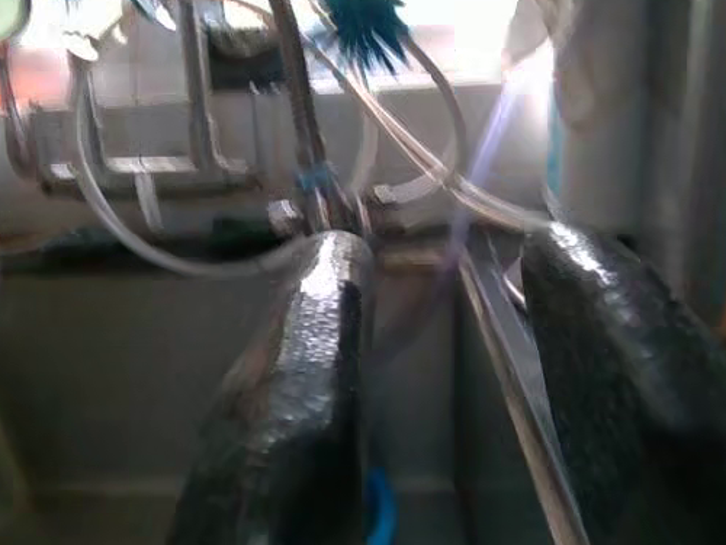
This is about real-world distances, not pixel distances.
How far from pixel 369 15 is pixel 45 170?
33.7 centimetres

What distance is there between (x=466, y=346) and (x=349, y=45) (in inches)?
8.36

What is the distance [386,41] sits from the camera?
30.7 cm

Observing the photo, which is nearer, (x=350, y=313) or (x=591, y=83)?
(x=350, y=313)

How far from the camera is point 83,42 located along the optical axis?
448 mm

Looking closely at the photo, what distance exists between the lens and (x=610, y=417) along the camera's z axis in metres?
0.065

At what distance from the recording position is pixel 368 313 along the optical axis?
0.257 ft

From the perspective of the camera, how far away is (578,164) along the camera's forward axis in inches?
14.37

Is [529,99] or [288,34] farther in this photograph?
[529,99]

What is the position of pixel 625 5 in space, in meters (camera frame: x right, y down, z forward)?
(0.149, -0.152, 0.320)

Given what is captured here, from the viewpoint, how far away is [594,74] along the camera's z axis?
1.101 ft

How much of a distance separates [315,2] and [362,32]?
0.051m

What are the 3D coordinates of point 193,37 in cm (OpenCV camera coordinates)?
(-13.5, -18.8, 45.0)

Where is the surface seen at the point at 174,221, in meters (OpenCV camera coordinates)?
(-0.163, -0.044, 0.495)

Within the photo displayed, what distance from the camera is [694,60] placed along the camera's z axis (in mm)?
268

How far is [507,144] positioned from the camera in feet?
1.577

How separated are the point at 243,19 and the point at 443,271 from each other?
0.885 feet

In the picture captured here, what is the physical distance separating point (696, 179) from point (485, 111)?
23.5 cm

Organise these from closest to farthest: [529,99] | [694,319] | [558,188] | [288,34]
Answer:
[694,319], [288,34], [558,188], [529,99]

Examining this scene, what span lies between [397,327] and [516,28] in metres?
0.261

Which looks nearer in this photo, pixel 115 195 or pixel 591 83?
pixel 591 83

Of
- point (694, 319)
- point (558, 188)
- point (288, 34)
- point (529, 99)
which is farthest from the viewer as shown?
point (529, 99)

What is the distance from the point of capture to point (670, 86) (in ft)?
0.965
